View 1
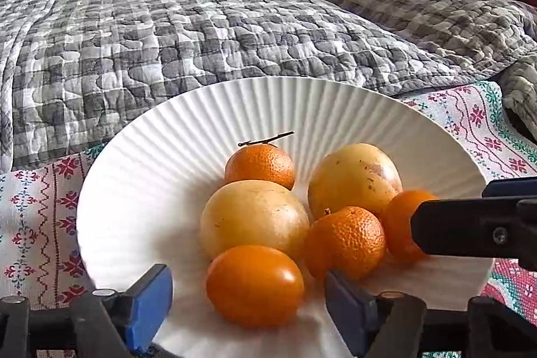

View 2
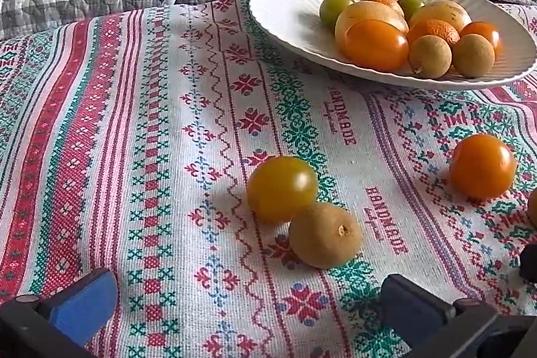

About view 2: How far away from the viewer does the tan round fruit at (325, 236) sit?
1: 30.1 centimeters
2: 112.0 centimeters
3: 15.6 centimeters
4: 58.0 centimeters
3
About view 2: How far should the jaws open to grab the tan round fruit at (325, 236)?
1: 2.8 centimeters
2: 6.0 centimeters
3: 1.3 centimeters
1
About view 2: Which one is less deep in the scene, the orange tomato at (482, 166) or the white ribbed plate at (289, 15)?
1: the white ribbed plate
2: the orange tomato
2
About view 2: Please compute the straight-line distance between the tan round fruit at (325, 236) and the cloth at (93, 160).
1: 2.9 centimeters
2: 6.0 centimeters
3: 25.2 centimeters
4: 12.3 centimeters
4
